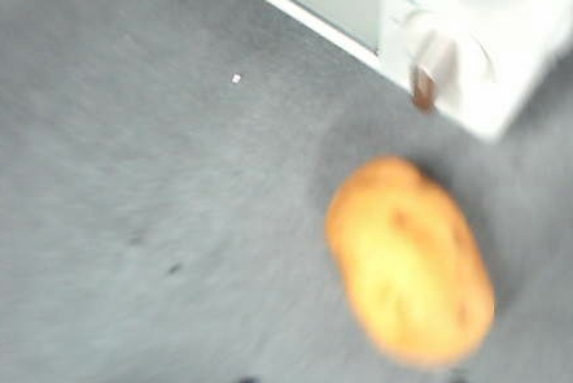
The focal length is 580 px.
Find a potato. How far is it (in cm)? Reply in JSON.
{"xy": [401, 240], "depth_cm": 24.6}
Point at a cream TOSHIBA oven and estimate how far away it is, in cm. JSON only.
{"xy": [467, 39], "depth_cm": 21.0}
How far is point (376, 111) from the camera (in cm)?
30.4
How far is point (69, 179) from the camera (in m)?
0.299
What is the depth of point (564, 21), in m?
0.187
